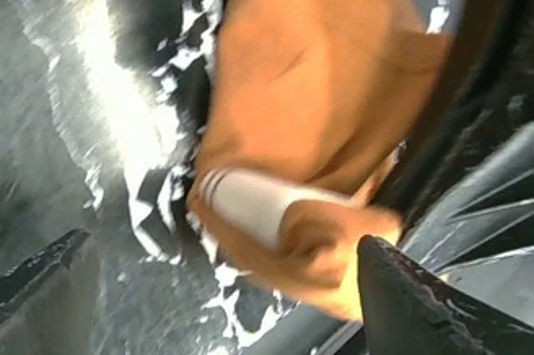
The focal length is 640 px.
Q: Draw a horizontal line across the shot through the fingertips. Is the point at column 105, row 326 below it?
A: yes
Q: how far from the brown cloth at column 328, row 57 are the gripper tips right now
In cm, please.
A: 9
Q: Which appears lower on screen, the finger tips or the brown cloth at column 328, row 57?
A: the finger tips
